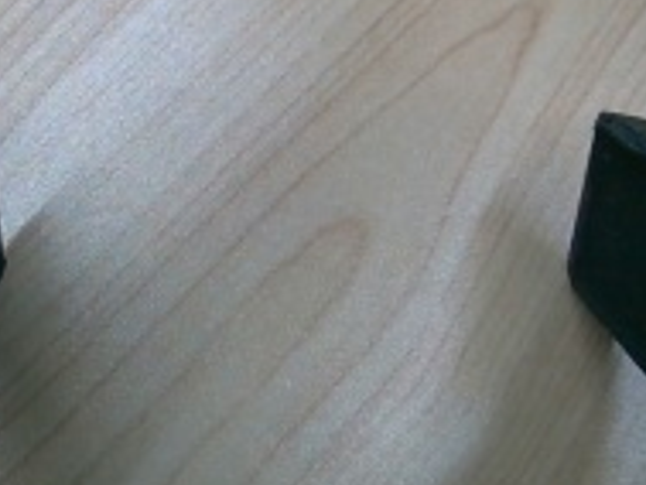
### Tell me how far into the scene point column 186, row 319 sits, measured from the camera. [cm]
The camera is 10.0 cm from point column 186, row 319.

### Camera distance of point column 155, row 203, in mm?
About 105 mm from the camera.

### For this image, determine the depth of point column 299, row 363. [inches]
It's roughly 3.9 in from the lens.

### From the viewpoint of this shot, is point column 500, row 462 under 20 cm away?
yes

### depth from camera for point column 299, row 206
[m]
Depth: 0.107 m.

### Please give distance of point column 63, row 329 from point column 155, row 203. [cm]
Around 2.2 cm.

